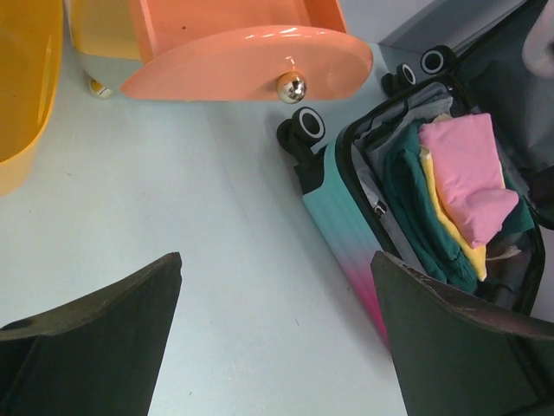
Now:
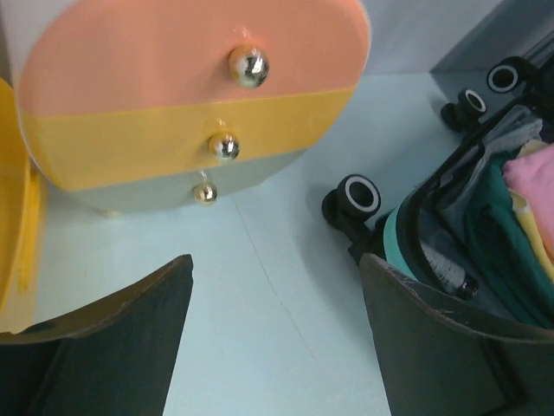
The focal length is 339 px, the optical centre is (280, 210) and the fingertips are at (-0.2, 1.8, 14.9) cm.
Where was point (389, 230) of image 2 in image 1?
[329, 155]
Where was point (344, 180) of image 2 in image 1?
[299, 110]
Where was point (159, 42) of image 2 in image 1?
out of view
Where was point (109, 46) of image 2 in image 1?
out of view
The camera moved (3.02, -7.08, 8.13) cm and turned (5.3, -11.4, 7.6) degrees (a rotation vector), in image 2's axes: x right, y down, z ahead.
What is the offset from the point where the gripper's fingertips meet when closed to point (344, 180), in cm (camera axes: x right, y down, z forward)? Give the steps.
In image 1: (299, 110)
Lens distortion: small
With the camera's turn undone = (299, 110) rotated by (-5.3, 11.4, -7.6) degrees = (355, 135)
Parallax in y = 135 - 180 = -45 px
Pixels from centre = 135 - 210 = -75 px
Depth = (focal length · move down - pixels from centre · move ahead) / parallax = (339 · (-7.08) - (-75) · 8.13) / (-45) = (-2400.12 - (-609.75)) / (-45) = -1790.37 / (-45) = 39.8 cm
Right of the camera = (x - centre x) · depth / focal length = (344 - 280) · 39.8 / 339 = 7.5 cm
Down from the camera = (y - centre y) · depth / focal length = (180 - 210) · 39.8 / 339 = -3.5 cm
From the fingertips = (right, down, depth) - fingertips = (7.5, -3.5, 39.8) - (-0.2, 1.8, 14.9) = (7.7, -5.3, 24.9) cm
Between the fingers? no
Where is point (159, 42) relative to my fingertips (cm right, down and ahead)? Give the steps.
In image 1: out of view, so can't triangulate
Depth by eye ≈ 15.7 cm
Right of the camera = (x - centre x) · depth / focal length = (159 - 280) · 15.7 / 339 = -5.6 cm
Down from the camera = (y - centre y) · depth / focal length = (42 - 210) · 15.7 / 339 = -7.8 cm
From the fingertips = (right, down, depth) - fingertips = (-5.6, -7.8, 15.7) - (-0.2, 1.8, 14.9) = (-5.4, -9.6, 0.8) cm
Between the fingers? no
